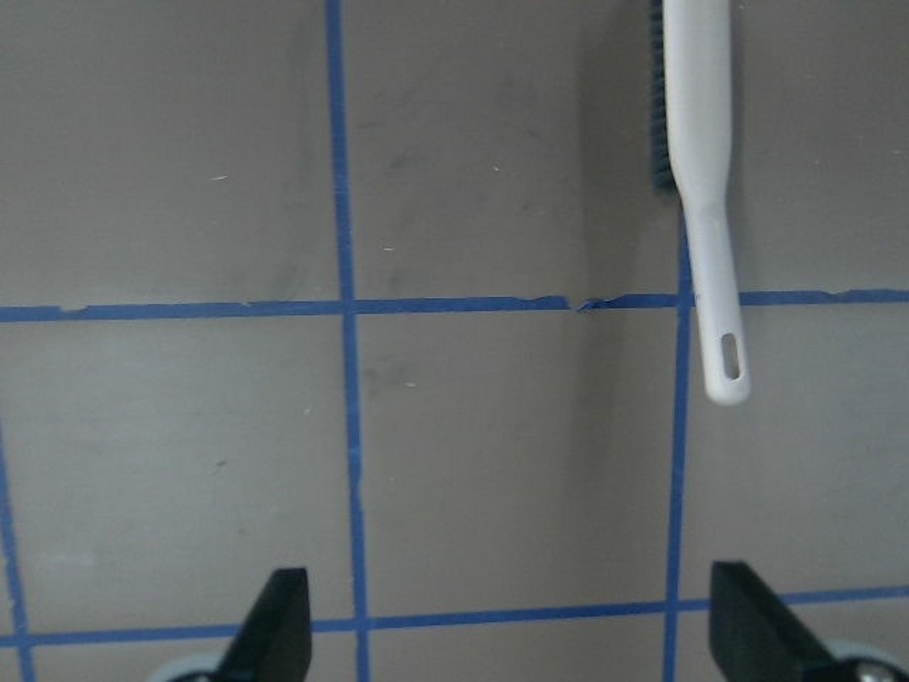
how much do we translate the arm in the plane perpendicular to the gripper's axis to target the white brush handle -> 12.5 cm to the right and 21.9 cm up, then it's aligned.
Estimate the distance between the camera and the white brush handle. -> I'd estimate 38.3 cm.
